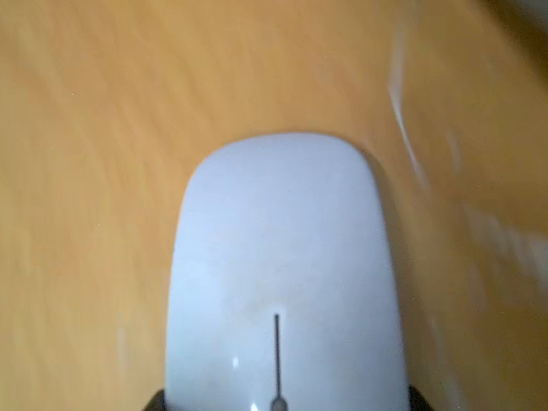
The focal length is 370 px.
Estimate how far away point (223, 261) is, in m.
0.093
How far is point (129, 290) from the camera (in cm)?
11.9
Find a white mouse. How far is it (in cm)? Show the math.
Pixel: (281, 269)
Opposite edges: (167, 332), (401, 331)
Span in pixels = √((401 - 167)² + (332 - 331)²) = 234 px
Real span ≈ 5.6 cm
Depth = focal length · real span / span in pixels = 370 · 5.6 / 234 = 8.9 cm
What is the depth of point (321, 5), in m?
0.136
